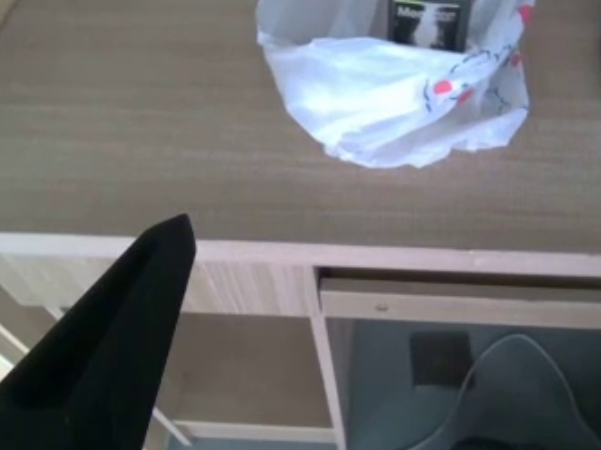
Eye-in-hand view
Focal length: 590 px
the shopping bag at [391, 75] vs the spot at [397, 443], which is further away
Answer: The spot at [397, 443].
Can you tell if the spot at [151, 358] is closer to the camera than the spot at [567, 443]? (Y/N)
Answer: Y.
Between the shopping bag at [391, 75] and the spot at [58, 163], how far is it?
Answer: 27.7 centimetres.
Please compute the straight-line distance between the spot at [397, 443] and the spot at [267, 398].
Answer: 24.8 centimetres.
Find the distance between the spot at [267, 398] and the camera.
Answer: 100.5 centimetres.
Need the farther of the spot at [551, 270] and the spot at [58, 163] from the camera.
Answer: The spot at [58, 163].
